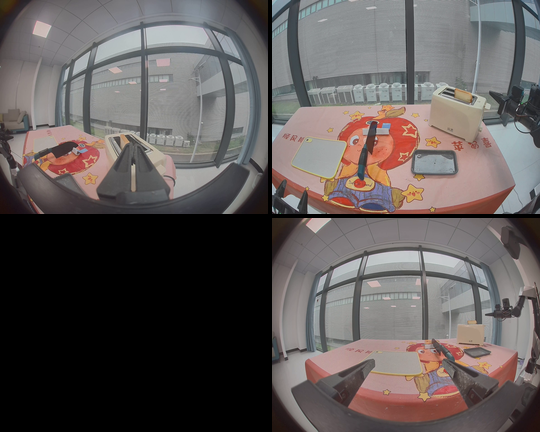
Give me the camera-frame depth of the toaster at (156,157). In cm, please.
15.1

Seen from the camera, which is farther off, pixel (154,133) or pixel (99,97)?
pixel (99,97)

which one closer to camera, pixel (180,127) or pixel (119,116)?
pixel (180,127)

